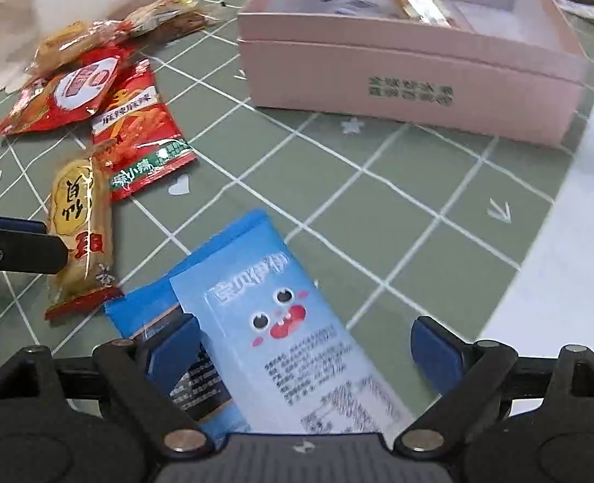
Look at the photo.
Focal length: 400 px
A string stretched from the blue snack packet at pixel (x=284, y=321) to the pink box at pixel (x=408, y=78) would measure 0.143 m.
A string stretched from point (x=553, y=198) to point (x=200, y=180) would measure 0.199 m.
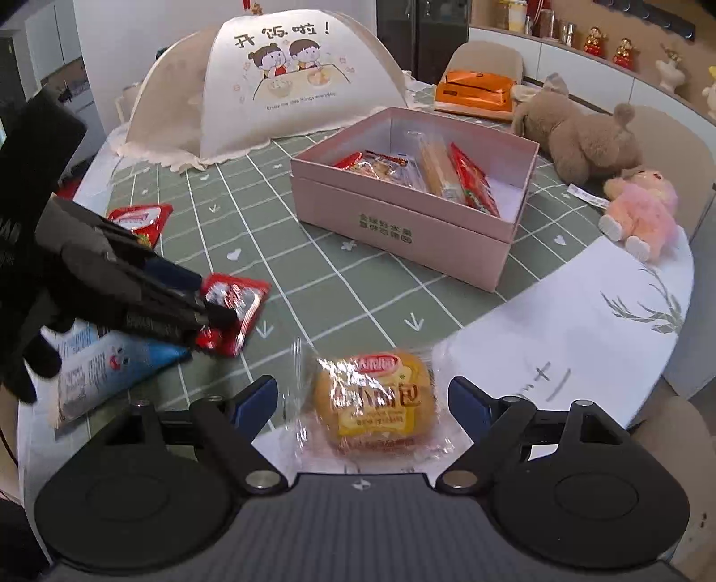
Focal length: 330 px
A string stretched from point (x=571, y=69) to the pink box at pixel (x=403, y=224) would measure 1.256 m.
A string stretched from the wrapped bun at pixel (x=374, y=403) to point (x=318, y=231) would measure 0.195 m.
